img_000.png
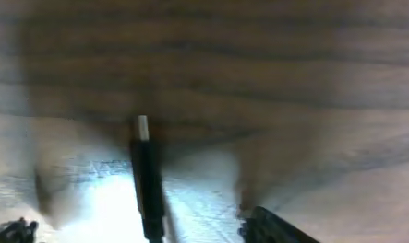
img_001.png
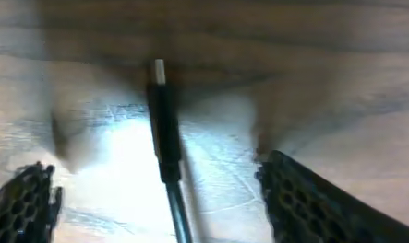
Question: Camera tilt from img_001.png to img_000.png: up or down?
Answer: Up.

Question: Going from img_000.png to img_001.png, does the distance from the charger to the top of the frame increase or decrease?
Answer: Decrease.

